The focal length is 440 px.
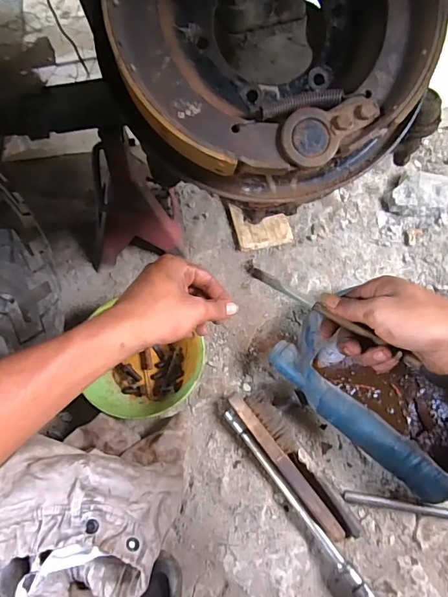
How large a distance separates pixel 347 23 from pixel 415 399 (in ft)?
1.81

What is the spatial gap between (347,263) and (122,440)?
0.50 meters

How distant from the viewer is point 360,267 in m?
0.81

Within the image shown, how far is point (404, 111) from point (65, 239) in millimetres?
666

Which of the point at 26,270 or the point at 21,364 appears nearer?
the point at 21,364

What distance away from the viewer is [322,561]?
58.7 cm

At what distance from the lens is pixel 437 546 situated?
58.8 cm

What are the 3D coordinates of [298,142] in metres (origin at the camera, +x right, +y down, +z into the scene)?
(0.056, -0.118, 0.328)

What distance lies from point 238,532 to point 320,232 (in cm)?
53.9

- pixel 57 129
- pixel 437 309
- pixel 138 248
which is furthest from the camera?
pixel 138 248

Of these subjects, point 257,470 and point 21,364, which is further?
point 257,470

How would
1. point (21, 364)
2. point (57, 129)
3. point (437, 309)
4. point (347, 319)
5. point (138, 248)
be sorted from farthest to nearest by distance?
1. point (138, 248)
2. point (57, 129)
3. point (347, 319)
4. point (437, 309)
5. point (21, 364)

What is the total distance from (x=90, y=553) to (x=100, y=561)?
3.1cm

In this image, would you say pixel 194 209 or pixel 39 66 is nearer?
pixel 194 209

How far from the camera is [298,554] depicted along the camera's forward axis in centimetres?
58.7

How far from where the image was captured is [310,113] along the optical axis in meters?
0.33

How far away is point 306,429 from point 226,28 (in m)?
0.55

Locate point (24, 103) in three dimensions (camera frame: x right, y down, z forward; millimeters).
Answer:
(-252, -246, 551)

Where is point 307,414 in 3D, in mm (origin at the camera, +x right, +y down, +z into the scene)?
(132, 184, 691)

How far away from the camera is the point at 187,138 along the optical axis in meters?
0.31

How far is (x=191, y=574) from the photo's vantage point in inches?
22.87

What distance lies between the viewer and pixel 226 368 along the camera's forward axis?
731 millimetres

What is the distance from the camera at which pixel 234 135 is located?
0.33 metres
